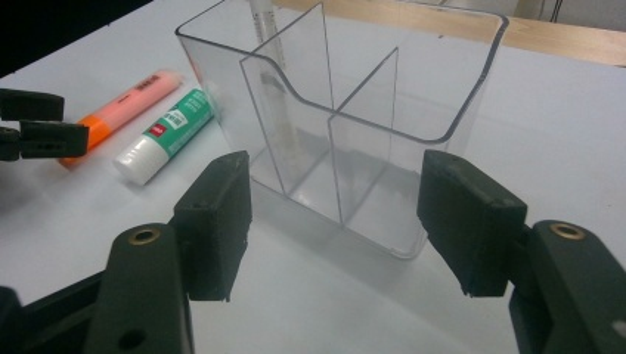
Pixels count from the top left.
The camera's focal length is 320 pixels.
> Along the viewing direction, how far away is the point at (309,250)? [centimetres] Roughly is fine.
approx. 18 cm
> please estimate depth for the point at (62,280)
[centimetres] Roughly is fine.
approx. 19 cm
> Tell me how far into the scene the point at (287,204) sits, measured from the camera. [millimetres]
approx. 201 mm
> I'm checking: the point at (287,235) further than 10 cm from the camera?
yes
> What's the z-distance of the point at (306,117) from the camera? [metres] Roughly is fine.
approx. 0.13 m
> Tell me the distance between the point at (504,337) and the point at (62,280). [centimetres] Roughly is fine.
approx. 23 cm
